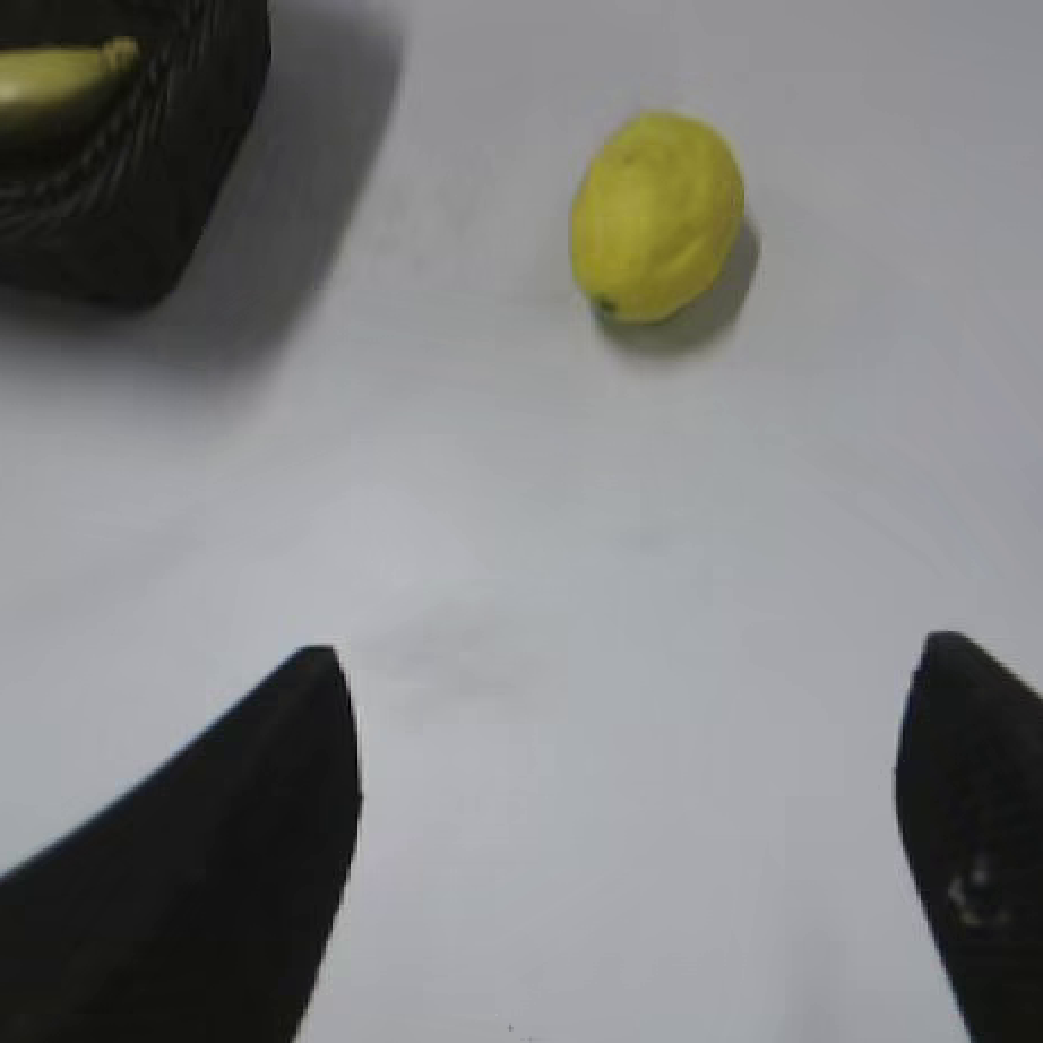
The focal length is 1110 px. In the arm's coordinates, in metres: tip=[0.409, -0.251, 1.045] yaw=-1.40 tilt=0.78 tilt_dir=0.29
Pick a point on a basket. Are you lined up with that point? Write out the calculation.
Basket: at (100, 220)
Spot straight below the gripper: (710, 844)
Gap right in the picture: about -0.181 m
Gap up in the picture: about 0.186 m
Picture right, in the arm's axes = (cos(yaw), sin(yaw)) = (cos(-1.40), sin(-1.40)) = (0.170, -0.985)
Picture up, in the arm's axes = (-sin(yaw), cos(yaw)) = (0.985, 0.170)
Move = gap right * picture right + gap up * picture up = -0.181 * (0.170, -0.985) + 0.186 * (0.985, 0.170) = (0.152, 0.210) m
Target = tip + move = (0.409, -0.251) + (0.152, 0.210) = (0.561, -0.041) m
Length of the move = sqrt(0.152^2 + 0.210^2) = 0.259 m
Lined up (within 0.02 m)? 0.259 >= 0.02, so no
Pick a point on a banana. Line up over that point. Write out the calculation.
Banana: at (14, 100)
Spot straight below the gripper: (710, 844)
Gap right in the picture: about -0.251 m
Gap up in the picture: about 0.271 m
Picture right, in the arm's axes = (cos(yaw), sin(yaw)) = (cos(-1.40), sin(-1.40)) = (0.170, -0.985)
Picture up, in the arm's axes = (-sin(yaw), cos(yaw)) = (0.985, 0.170)
Move = gap right * picture right + gap up * picture up = -0.251 * (0.170, -0.985) + 0.271 * (0.985, 0.170) = (0.224, 0.293) m
Target = tip + move = (0.409, -0.251) + (0.224, 0.293) = (0.633, 0.042) m
Length of the move = sqrt(0.224^2 + 0.293^2) = 0.369 m
Already lined up (within 0.02 m)? 0.369 >= 0.02, so no
